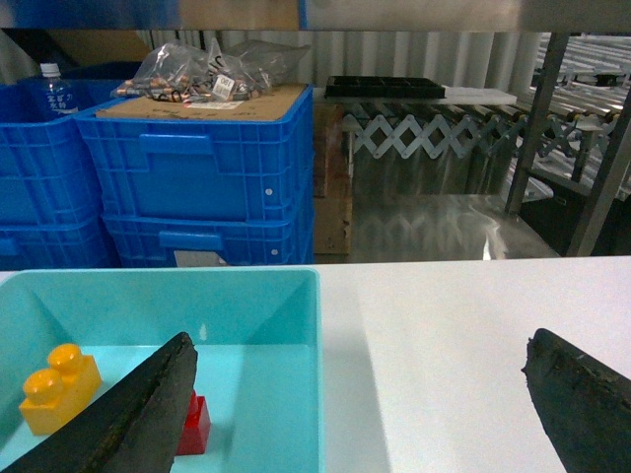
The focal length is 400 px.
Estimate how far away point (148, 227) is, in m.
0.654
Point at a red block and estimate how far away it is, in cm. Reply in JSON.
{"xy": [196, 425], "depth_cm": 32.4}
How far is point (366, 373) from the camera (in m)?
0.424
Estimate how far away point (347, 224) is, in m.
1.109
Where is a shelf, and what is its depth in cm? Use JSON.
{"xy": [534, 117], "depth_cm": 123.4}
